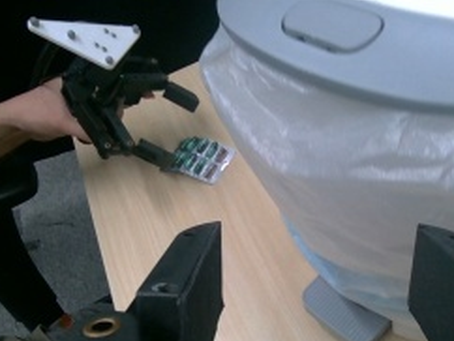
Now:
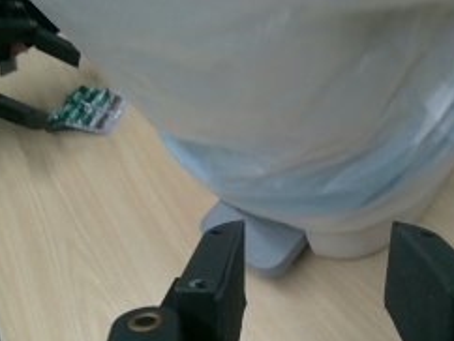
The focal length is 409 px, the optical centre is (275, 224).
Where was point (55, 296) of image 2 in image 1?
hidden
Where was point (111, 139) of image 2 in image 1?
[217, 189]
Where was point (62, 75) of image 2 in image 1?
[173, 118]
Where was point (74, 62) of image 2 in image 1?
[191, 110]
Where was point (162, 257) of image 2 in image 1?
[263, 309]
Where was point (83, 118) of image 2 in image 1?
[195, 167]
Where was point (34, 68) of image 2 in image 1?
[148, 106]
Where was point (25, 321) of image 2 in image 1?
out of view
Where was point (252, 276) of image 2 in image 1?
[339, 339]
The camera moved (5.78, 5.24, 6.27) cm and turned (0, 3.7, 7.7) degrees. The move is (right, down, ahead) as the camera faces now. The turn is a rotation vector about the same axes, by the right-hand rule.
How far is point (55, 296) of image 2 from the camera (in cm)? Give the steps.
Same point in image 1: hidden, so can't triangulate
Estimated depth ≈ 29.4 cm
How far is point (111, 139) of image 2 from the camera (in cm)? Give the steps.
Same point in image 1: (217, 189)
Lens distortion: small
With the camera's turn undone = (217, 189) rotated by (0, -3.7, -7.7) degrees = (186, 199)
Disparity in x = 186 - 111 = 75 px
Pixels from centre = 186 - 275 = -89 px
Depth = (focal length * move right - pixels from centre * move ahead) / disparity = (409 * 5.78 - (-89) * 6.27) / 75 = (2364.02 - (-558.03)) / 75 = 2922.05 / 75 = 39.0 cm
